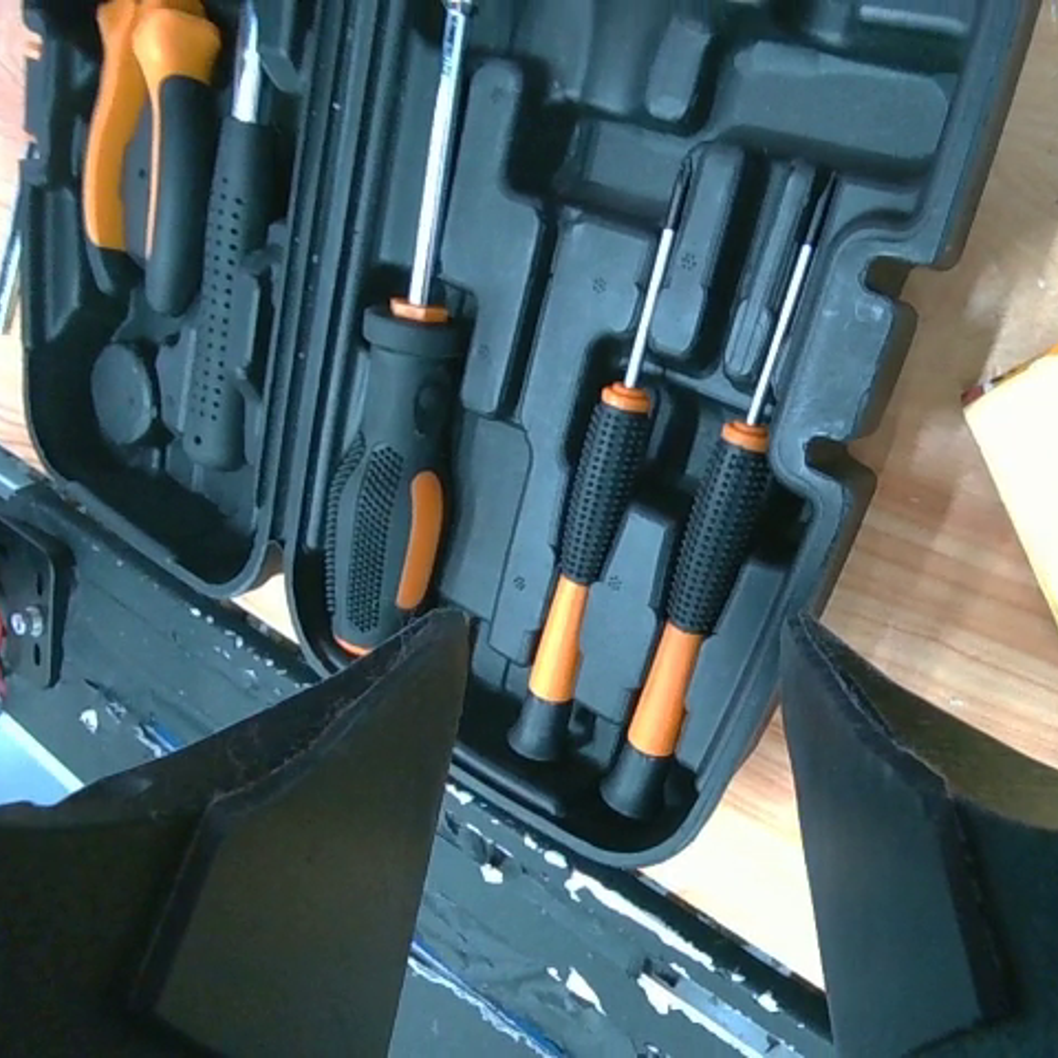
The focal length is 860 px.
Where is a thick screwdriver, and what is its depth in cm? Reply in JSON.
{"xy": [391, 474], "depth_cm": 20.2}
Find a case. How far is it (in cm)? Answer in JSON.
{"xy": [591, 98], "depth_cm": 17.6}
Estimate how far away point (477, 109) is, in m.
0.181
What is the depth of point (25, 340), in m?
0.285
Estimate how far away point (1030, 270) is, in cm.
16.2
